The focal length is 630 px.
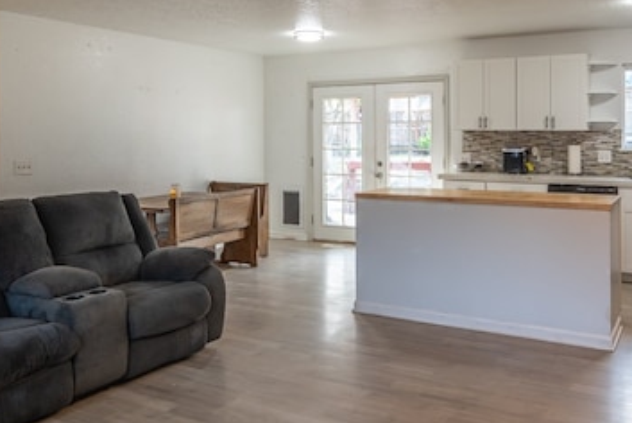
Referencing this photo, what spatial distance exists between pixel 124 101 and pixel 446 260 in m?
3.82

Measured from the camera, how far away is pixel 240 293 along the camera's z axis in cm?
563

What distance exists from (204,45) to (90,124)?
1.87 metres

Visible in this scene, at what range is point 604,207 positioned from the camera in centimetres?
393

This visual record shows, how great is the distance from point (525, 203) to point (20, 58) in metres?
4.39

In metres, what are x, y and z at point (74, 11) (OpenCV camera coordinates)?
(-2.06, -1.71, 5.39)

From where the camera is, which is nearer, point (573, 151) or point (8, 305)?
point (8, 305)

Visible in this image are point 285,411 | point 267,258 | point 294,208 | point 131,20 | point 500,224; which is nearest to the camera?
point 285,411

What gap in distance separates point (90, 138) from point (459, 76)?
12.6 ft

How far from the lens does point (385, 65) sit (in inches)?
297

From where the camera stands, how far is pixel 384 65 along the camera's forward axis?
7.54m

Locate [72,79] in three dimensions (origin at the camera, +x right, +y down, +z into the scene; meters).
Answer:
(-2.29, -1.25, 6.00)

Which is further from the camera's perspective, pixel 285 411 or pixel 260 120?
pixel 260 120

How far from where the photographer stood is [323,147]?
26.8ft

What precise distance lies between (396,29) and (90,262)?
3.81 m

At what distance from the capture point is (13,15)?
17.9ft

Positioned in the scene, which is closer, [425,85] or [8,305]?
[8,305]

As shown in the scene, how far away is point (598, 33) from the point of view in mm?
6141

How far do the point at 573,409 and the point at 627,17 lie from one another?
3.92 meters

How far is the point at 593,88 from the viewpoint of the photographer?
20.2ft

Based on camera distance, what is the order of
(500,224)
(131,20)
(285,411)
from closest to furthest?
(285,411)
(500,224)
(131,20)

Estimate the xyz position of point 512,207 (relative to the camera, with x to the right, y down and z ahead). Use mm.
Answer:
(1340, -34, 4228)

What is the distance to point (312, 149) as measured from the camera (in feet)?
27.0
